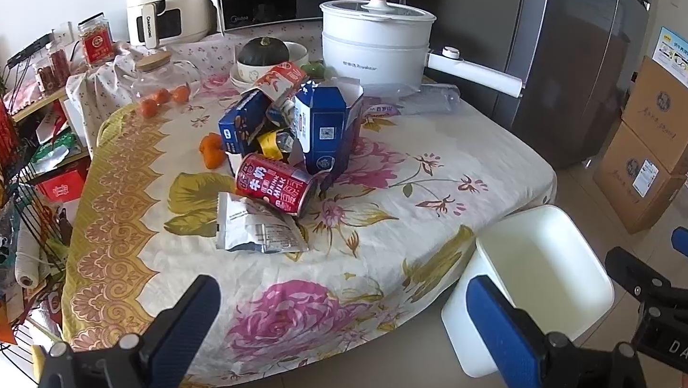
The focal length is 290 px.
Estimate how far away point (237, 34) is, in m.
0.607
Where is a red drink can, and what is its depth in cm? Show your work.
Pixel: (275, 183)
Endpoints: (266, 202), (283, 161)
Size in pixels = sqrt((283 - 266)**2 + (202 - 161)**2) = 44 px
Physical size ~ 4.9 cm
Distance from the camera = focal length * physical size / size in pixels = 290 * 4.9 / 44 = 32.3 cm
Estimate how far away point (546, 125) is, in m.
0.658
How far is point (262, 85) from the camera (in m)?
0.390
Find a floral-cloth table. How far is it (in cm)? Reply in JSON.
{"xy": [403, 201], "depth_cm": 36.1}
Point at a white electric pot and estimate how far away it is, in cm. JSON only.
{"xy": [377, 39], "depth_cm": 45.6}
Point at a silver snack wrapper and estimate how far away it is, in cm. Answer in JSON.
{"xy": [255, 225], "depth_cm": 29.4}
